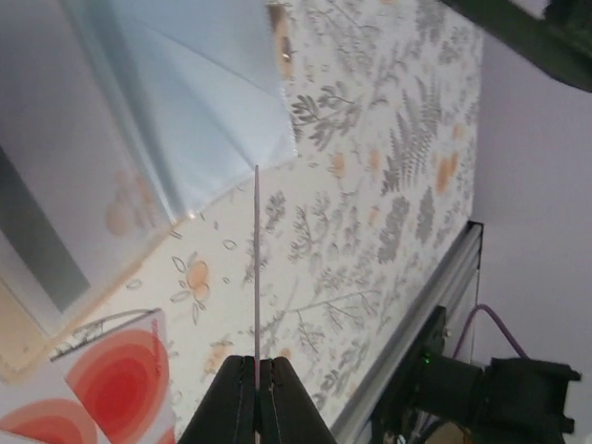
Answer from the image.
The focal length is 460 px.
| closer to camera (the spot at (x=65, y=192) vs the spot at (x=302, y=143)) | spot at (x=65, y=192) |
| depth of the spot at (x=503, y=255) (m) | 0.73 |
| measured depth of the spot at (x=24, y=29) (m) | 0.12 |
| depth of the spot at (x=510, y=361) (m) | 0.46 |
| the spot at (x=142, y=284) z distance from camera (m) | 0.18 |
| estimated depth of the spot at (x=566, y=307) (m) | 0.72 |
